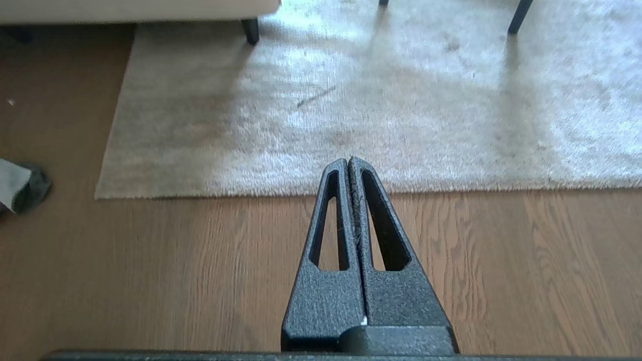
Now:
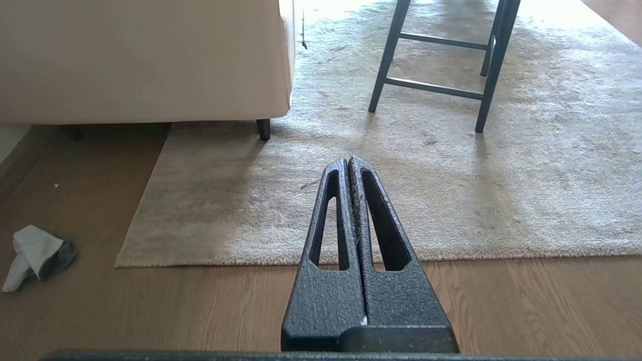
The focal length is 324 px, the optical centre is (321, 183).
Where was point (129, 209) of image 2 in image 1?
[101, 131]
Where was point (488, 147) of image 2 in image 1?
[520, 54]
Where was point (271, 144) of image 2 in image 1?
[261, 48]
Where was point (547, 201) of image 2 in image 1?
[580, 123]
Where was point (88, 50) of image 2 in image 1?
out of view
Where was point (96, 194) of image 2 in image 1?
[59, 113]
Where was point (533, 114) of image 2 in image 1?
[583, 9]
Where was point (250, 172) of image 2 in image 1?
[237, 85]
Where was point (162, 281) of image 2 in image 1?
[149, 213]
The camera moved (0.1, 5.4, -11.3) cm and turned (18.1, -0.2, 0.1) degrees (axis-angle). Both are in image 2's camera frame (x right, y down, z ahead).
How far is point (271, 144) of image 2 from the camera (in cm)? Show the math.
Match in image 1: (261, 48)
Lens distortion: small
Without the rotation = (261, 48) rotated by (-18.1, 0.2, -0.1) degrees = (266, 158)
Disparity in y = 158 − 144 = 14 px
Pixels from centre = 158 − 183 = -25 px
Depth = (focal length × move down − pixels from centre × move ahead) ÷ disparity = (324 × 5.4 − (-25) × (-11.3)) ÷ 14 = (1749.6 − 282.5) ÷ 14 = 1467.1 ÷ 14 = 104.8 cm
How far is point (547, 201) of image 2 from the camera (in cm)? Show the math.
Match in image 1: (580, 123)
Lens distortion: small
Without the rotation = (580, 123) rotated by (-18.1, 0.2, -0.1) degrees = (580, 226)
Disparity in x = 580 − 547 = 33 px
Pixels from centre = 580 − 321 = 259 px
Depth = (focal length × move right − pixels from centre × move ahead) ÷ disparity = (324 × 0.1 − 259 × (-11.3)) ÷ 33 = (32.4 − (-2926.7)) ÷ 33 = 2959.1 ÷ 33 = 89.7 cm
